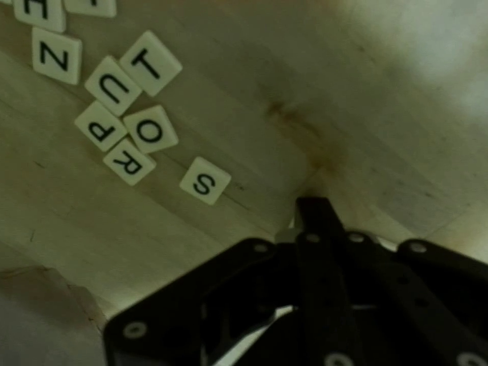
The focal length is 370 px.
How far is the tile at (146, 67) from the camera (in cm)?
15.6
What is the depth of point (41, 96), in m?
0.17
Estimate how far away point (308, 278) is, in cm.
9.7
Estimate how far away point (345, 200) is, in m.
0.17
